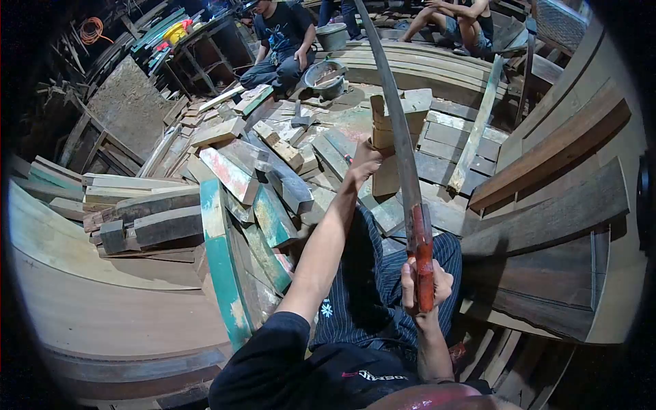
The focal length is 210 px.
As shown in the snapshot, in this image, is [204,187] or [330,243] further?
[204,187]

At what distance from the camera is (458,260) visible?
0.508 meters

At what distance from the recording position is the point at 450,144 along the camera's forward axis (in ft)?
2.772

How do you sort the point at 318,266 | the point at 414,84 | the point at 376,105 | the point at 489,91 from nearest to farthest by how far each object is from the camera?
the point at 376,105 < the point at 318,266 < the point at 489,91 < the point at 414,84

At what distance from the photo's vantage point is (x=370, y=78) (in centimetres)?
111.2

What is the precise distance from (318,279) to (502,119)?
1195 millimetres

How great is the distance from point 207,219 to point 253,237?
21.9cm

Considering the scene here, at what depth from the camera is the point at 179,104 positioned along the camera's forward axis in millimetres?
1700

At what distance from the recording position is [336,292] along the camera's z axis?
427mm

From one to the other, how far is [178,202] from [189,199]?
0.066 m

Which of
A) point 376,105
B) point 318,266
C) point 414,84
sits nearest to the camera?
point 376,105

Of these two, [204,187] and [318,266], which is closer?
[318,266]

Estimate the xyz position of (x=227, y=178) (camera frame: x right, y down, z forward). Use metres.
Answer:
(-0.472, -0.110, 0.853)

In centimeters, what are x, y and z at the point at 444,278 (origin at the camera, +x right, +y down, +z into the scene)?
(14.9, 10.1, 23.9)

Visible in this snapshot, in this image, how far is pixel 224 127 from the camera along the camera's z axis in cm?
91.5

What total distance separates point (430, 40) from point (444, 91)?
34.88 inches

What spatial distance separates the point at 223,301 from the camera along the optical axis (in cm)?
63.7

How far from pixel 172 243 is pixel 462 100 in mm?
1716

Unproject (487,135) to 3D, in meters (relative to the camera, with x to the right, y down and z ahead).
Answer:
(0.773, -0.340, 0.802)

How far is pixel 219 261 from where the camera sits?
69.9 cm

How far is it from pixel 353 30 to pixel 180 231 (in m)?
2.009

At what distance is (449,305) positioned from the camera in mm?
454
